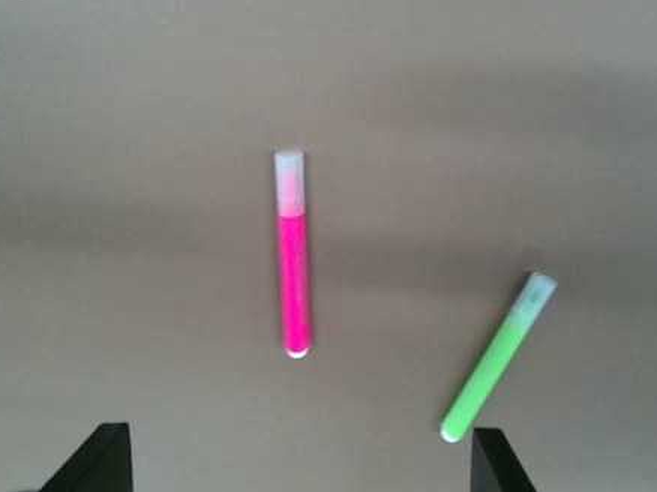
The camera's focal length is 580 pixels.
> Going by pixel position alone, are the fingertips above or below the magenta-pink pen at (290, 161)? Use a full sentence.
In the image, the fingertips are below the magenta-pink pen at (290, 161).
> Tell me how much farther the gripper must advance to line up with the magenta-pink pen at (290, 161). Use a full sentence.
For the fingertips to be even with the magenta-pink pen at (290, 161), the arm must advance 17.0cm.
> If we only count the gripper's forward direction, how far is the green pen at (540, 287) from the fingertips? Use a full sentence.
Measured along the approach axis, the fingertips are short of the green pen at (540, 287) by 18.6cm.
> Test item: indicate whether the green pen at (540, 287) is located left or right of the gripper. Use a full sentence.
From the hand's current position, the green pen at (540, 287) is to the right.
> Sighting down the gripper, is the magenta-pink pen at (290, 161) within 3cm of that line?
no
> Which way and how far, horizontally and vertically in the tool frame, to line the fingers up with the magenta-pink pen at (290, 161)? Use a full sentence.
The sideways and vertical offset from the gripper's axis to the magenta-pink pen at (290, 161) is 1.8cm to the left and 7.9cm up.
